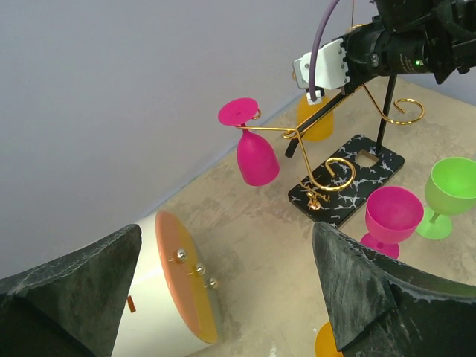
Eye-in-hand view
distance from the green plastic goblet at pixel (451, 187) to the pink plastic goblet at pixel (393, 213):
12.3 cm.
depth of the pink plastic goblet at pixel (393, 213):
51.4 cm.
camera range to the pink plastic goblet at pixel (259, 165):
56.9 cm.
